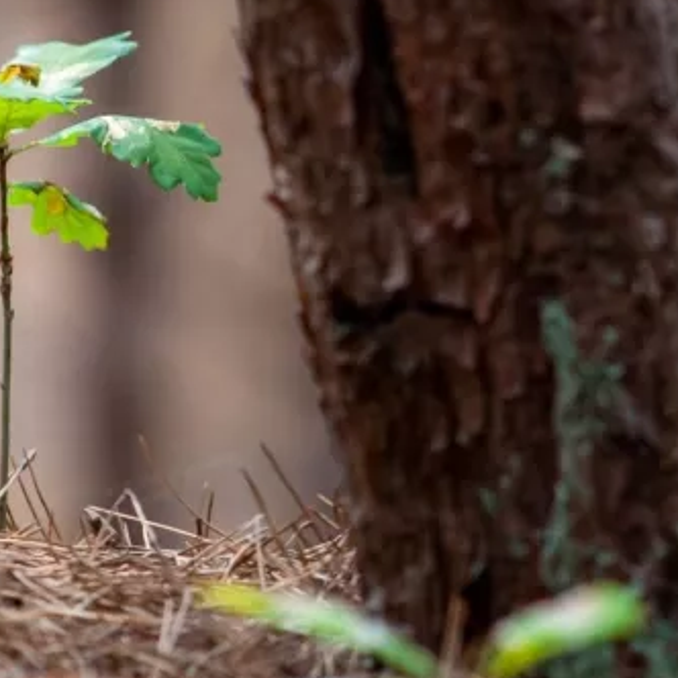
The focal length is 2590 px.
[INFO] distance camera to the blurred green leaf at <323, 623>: 0.69 meters
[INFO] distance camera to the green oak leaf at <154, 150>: 0.88 meters
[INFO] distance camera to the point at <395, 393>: 0.79 meters
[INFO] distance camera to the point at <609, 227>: 0.77 meters
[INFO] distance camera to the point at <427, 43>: 0.77 meters
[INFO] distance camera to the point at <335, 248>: 0.79 meters
